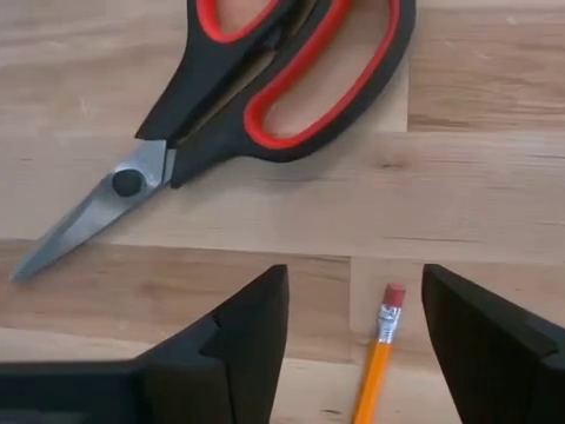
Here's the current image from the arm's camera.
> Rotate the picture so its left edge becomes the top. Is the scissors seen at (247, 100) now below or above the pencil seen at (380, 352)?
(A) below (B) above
(B)
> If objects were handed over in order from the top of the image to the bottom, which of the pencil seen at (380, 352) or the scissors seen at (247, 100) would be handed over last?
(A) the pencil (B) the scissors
(A)
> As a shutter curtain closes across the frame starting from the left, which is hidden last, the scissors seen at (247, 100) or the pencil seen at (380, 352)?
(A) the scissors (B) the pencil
(B)
